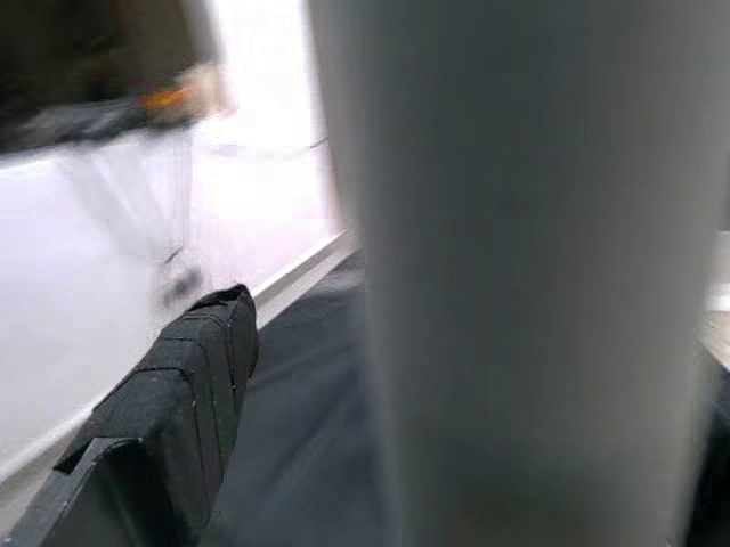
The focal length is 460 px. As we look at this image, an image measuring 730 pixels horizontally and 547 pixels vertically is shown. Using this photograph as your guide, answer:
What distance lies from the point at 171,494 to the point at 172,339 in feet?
0.08

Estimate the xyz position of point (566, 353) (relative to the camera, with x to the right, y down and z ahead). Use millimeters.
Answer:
(19, 8, 43)

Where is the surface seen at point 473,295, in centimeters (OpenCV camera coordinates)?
(1.0, 0.3, 4.3)

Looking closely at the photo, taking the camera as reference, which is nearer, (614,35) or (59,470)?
(614,35)

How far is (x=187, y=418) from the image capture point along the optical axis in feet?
0.22

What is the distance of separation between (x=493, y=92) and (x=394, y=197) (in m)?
0.01

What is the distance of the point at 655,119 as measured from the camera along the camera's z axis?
0.126ft

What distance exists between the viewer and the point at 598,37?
1.35 inches

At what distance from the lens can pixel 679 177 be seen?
4.0cm

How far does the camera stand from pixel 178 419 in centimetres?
6.4

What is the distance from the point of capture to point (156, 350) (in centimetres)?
7.5

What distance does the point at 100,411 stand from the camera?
0.06 meters

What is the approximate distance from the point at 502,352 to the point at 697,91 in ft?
0.09

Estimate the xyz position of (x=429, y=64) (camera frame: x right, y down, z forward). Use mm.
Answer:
(5, -16, 37)

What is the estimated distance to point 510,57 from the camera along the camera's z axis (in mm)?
34

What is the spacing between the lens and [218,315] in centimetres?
8.9

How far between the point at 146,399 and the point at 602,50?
0.221 ft

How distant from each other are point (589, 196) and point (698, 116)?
0.039 ft
